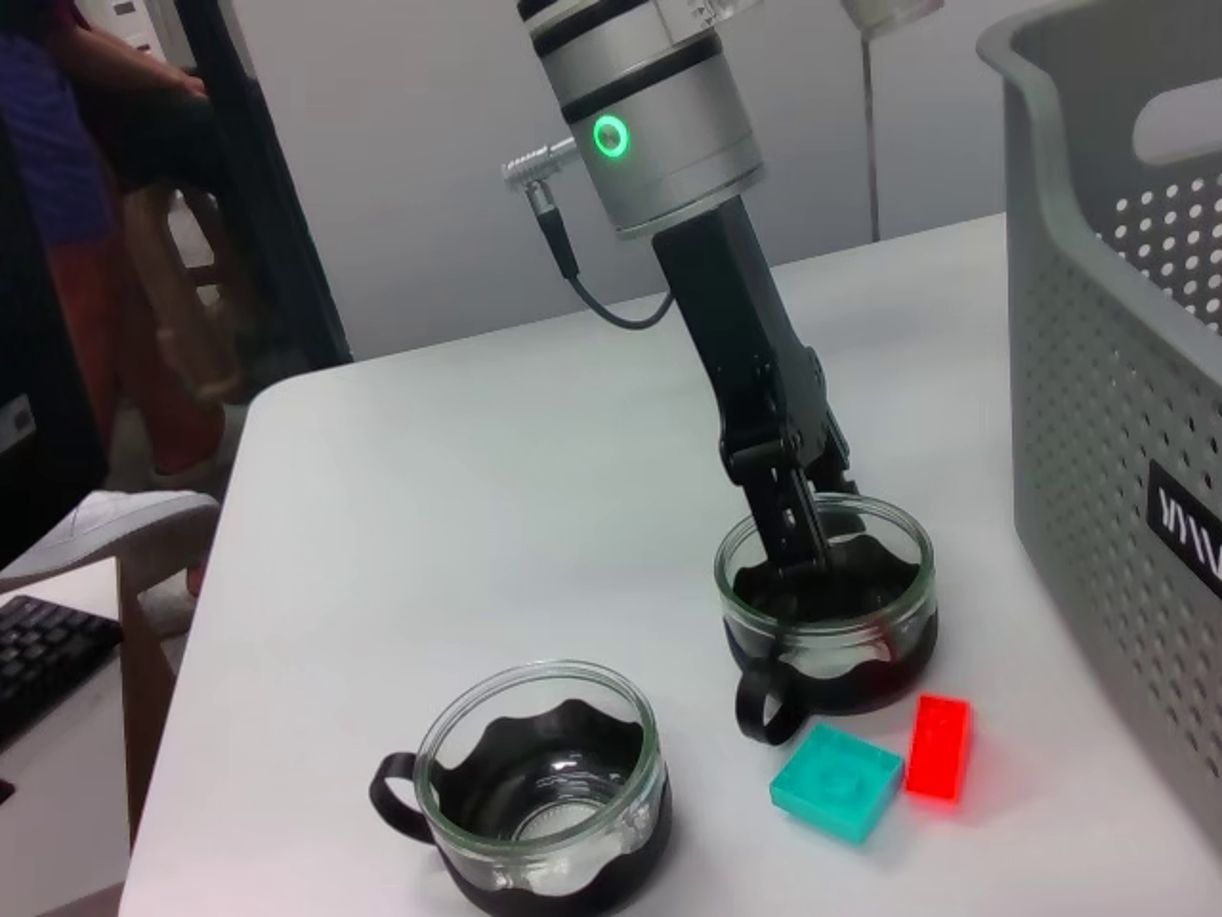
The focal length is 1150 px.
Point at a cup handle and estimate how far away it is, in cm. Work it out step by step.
Pixel: (766, 679)
Endpoints: (746, 668), (786, 740)
Apparent size = √((786 − 746)² + (740 − 668)²) = 82 px
Physical size ≈ 2.9 cm
Depth = focal length × physical size ÷ apparent size = 1150 × 2.9 ÷ 82 = 40.7 cm
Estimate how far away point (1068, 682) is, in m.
0.39
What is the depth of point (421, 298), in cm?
80.3
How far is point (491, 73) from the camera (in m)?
0.72
